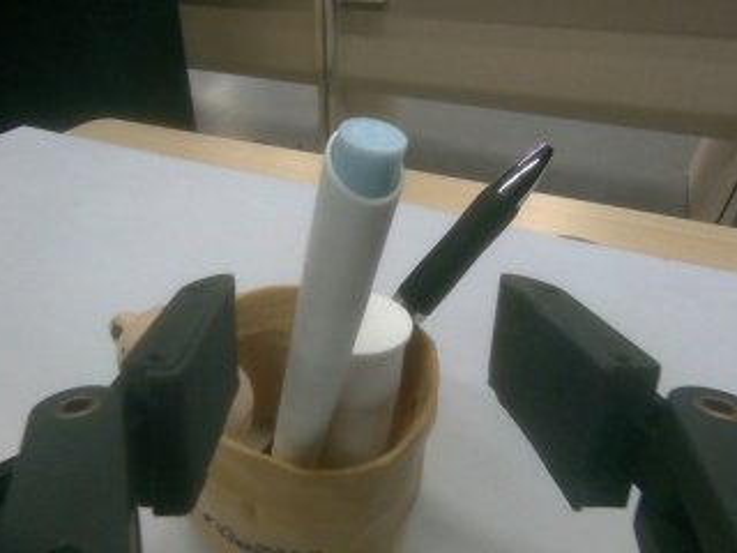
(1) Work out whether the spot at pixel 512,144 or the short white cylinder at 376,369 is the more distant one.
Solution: the spot at pixel 512,144
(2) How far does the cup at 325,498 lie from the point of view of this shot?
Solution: 120 millimetres
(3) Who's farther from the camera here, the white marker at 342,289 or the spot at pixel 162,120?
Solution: the spot at pixel 162,120
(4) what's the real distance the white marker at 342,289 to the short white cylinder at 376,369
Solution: 34 millimetres
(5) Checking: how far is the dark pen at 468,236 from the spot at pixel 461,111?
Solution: 2483 millimetres
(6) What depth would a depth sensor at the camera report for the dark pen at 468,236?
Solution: 138 millimetres
